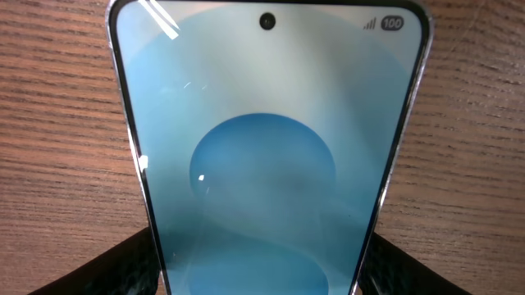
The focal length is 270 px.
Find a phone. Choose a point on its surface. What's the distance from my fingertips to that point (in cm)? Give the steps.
Where the fingertips would meet: pixel (260, 242), depth ≈ 9.5 cm
Phone: pixel (268, 85), depth ≈ 6.2 cm
Forward = object depth − fingertip depth = 6.2 − 9.5 = -3.3 cm
Right of the fingertips ≈ 0.2 cm
Down from the fingertips ≈ -4.8 cm
Total distance = √(forward² + right² + down²) = √((-3.3)² + 0.2² + (-4.8)²) = 5.8 cm
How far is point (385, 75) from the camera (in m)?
0.06
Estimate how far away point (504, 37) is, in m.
0.06
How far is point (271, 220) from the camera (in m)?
0.08
